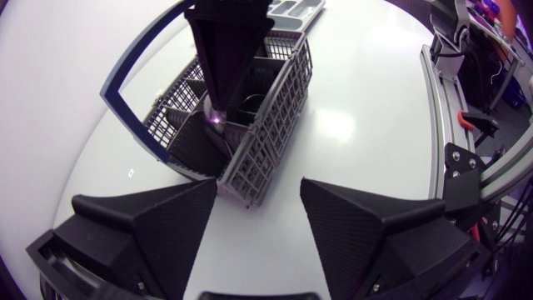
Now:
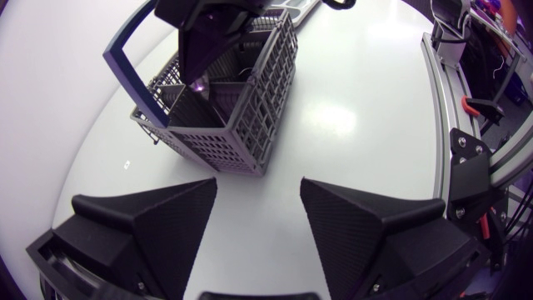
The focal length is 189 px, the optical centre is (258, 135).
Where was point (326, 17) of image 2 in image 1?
[327, 25]
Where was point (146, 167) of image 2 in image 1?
[151, 175]
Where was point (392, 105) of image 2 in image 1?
[391, 115]
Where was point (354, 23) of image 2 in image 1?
[354, 31]
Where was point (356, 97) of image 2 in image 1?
[356, 107]
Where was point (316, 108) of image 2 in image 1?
[319, 119]
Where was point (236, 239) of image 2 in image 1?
[243, 246]
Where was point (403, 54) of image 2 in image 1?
[402, 63]
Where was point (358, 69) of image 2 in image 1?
[359, 79]
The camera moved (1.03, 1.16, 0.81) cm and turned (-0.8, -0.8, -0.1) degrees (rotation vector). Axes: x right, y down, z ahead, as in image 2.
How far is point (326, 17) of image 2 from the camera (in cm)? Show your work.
In image 1: (327, 25)
Lens distortion: too large to triangulate
Estimated depth ≈ 40.5 cm
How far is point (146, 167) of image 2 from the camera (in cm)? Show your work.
In image 1: (151, 175)
Lens distortion: too large to triangulate
Estimated depth ≈ 30.3 cm
